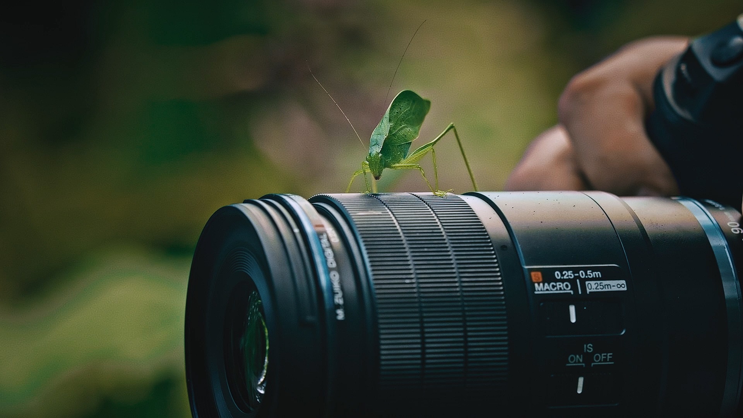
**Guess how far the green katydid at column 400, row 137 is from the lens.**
About 27.1 cm from the camera.

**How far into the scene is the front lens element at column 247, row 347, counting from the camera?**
26.4 cm from the camera.

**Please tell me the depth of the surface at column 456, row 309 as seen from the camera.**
Approximately 24.3 cm.

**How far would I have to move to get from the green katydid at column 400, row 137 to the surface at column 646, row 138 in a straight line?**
It's about 9.6 cm.

